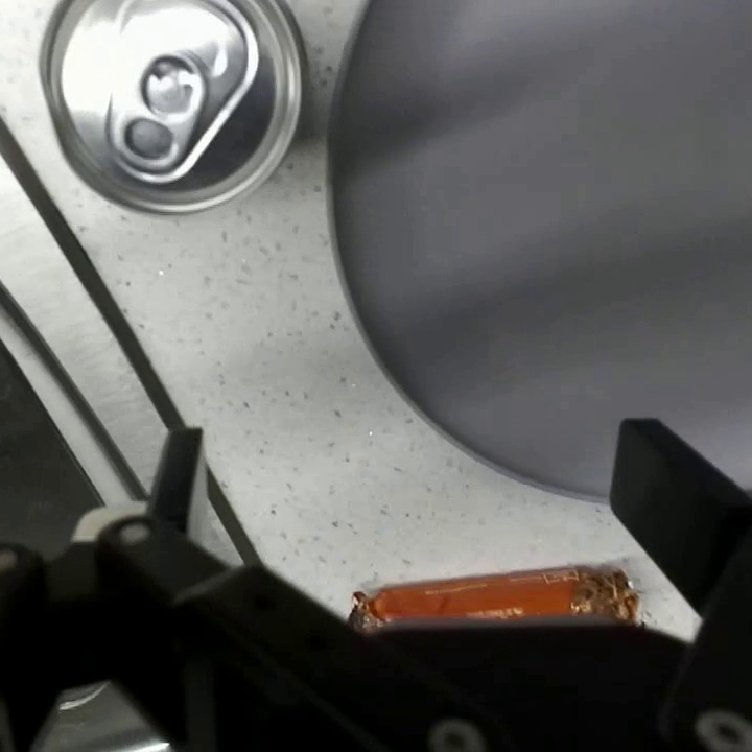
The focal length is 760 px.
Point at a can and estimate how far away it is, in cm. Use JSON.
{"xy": [173, 74], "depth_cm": 22.2}
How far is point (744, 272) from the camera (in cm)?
27.3
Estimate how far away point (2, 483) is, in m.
0.329
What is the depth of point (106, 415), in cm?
30.6
